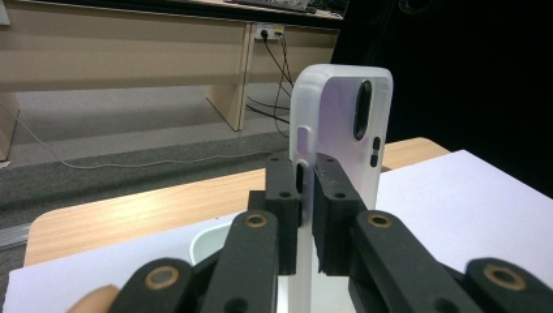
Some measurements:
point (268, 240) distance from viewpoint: 0.2ft
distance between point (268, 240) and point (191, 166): 4.8ft
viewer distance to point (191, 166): 4.8ft
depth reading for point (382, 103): 0.5ft
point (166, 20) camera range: 4.1ft
